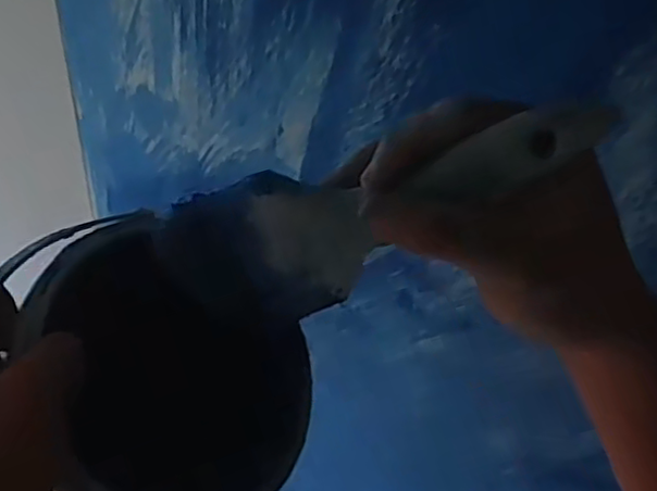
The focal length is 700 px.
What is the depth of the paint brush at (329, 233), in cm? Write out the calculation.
Edges: (158, 254), (618, 116)
Actual span parallel to the image plane ≈ 19.5 cm
Apparent span = √((618 - 158)² + (254 - 116)²) = 480 px
Distance from the camera = focal length × actual span / apparent span = 700 × 19.5 / 480 = 28.4 cm
